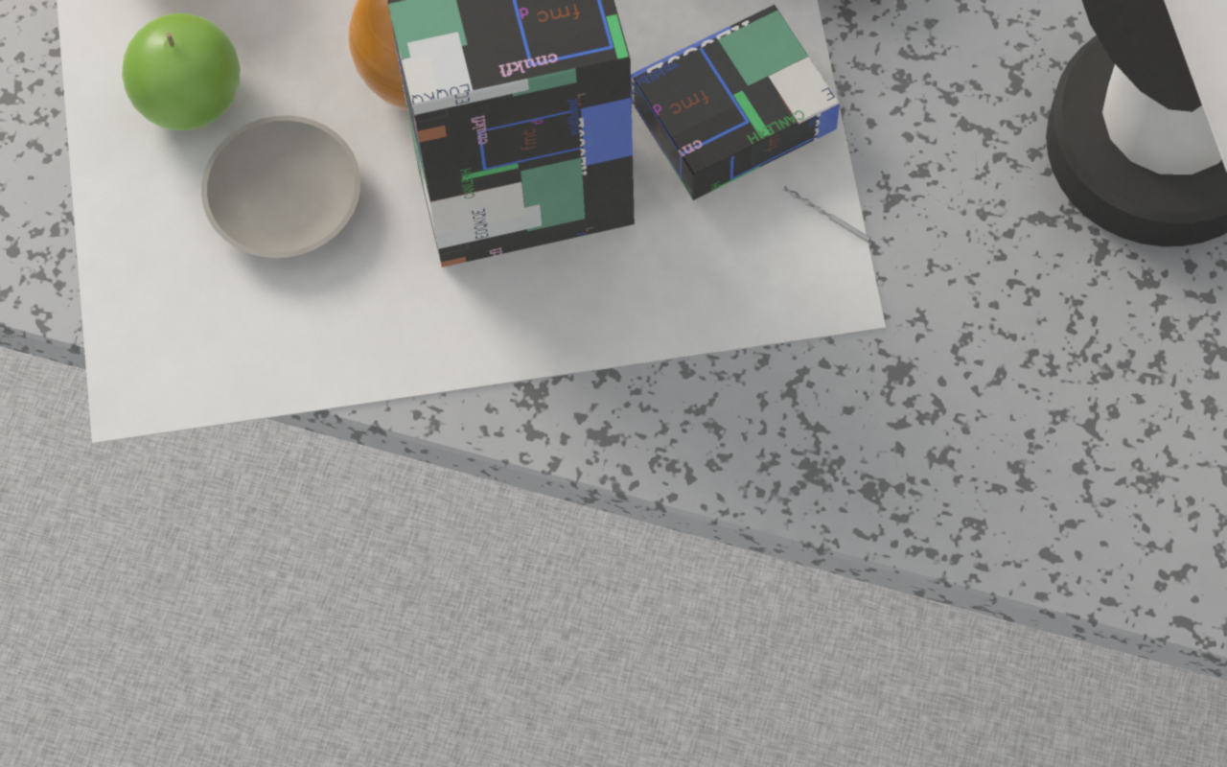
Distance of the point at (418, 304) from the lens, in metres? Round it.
1.4 m
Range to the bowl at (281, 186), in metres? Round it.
1.4 m
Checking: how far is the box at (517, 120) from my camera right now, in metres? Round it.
1.2 m
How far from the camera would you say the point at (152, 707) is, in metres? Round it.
2.2 m
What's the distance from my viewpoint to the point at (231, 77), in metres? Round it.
1.4 m
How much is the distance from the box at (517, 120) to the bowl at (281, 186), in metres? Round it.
0.2 m
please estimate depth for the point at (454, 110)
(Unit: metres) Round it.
1.2 m
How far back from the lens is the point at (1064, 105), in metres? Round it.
1.4 m
